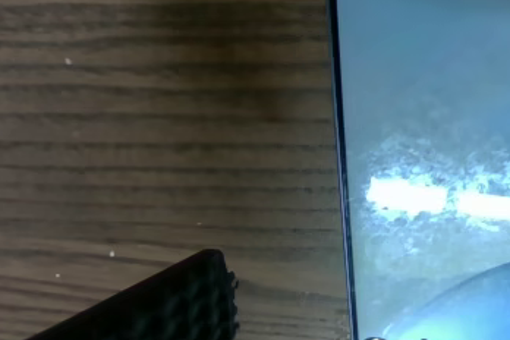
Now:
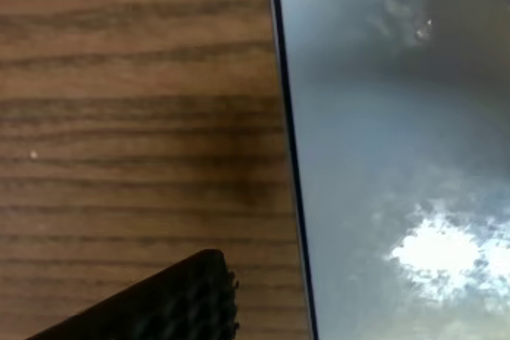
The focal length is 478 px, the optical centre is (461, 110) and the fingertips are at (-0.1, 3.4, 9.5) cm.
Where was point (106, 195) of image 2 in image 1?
[141, 102]
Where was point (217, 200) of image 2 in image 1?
[251, 106]
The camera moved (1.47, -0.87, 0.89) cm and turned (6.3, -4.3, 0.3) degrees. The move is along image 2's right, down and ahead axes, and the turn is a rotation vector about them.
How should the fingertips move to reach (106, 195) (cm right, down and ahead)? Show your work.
Same point in image 1: (141, 102)
Lens distortion: small
Corrected for the turn = (141, 102) rotated by (-6.3, 4.3, -0.3) degrees = (189, 155)
Parallax in x = 189 - 106 = 83 px
Pixels from centre = 189 - 461 = -272 px
Depth = (focal length * move right - pixels from centre * move ahead) / parallax = (478 * 1.47 - (-272) * 0.89) / 83 = (702.66 - (-242.08)) / 83 = 944.74 / 83 = 11.4 cm
Right of the camera: about -8.6 cm
Down from the camera: about 2.1 cm
From the fingertips = (right, down, depth) - fingertips = (-8.6, 2.1, 11.4) - (-0.1, 3.4, 9.5) = (-8.5, -1.3, 1.9) cm
Would the fingertips close on that exact spot? no
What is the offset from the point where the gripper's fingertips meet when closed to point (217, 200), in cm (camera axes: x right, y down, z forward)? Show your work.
Same point in image 1: (251, 106)
Lens distortion: small
Corrected for the turn = (251, 106) rotated by (-6.3, 4.3, -0.3) degrees = (292, 159)
Parallax in x = 292 - 217 = 75 px
Pixels from centre = 292 - 461 = -169 px
Depth = (focal length * move right - pixels from centre * move ahead) / parallax = (478 * 1.47 - (-169) * 0.89) / 75 = (702.66 - (-150.41)) / 75 = 853.07 / 75 = 11.4 cm
Right of the camera = (x - centre x) * depth / focal length = (217 - 461) * 11.4 / 478 = -5.8 cm
Down from the camera = (y - centre y) * depth / focal length = (200 - 110) * 11.4 / 478 = 2.1 cm
From the fingertips = (right, down, depth) - fingertips = (-5.8, 2.1, 11.4) - (-0.1, 3.4, 9.5) = (-5.7, -1.3, 1.9) cm
Would the fingertips close on that exact spot? no
